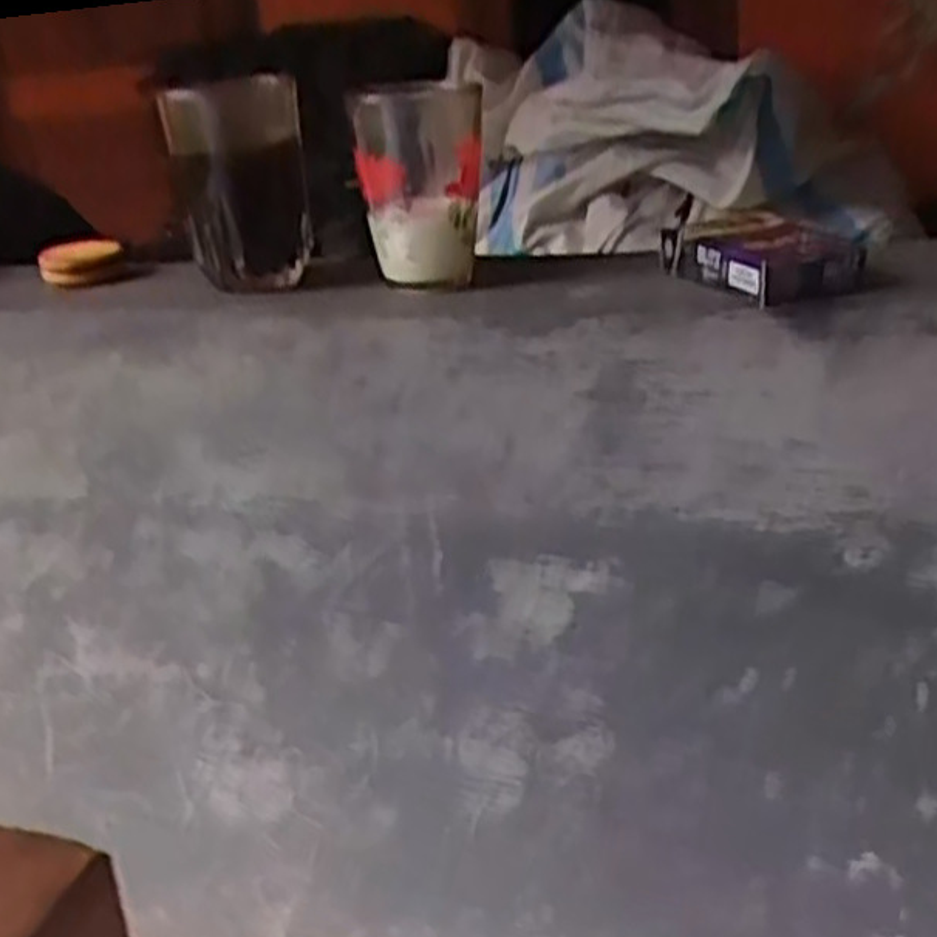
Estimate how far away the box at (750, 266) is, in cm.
53.8
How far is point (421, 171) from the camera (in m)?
0.546
